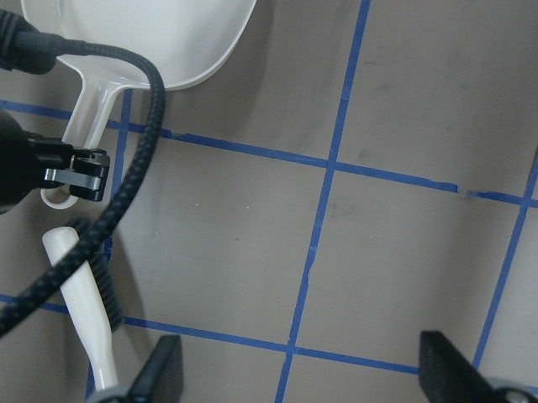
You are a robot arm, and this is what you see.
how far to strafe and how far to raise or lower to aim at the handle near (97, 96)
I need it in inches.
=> 7.2 left, then 5.5 up
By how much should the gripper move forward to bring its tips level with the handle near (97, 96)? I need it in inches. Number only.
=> 9.2
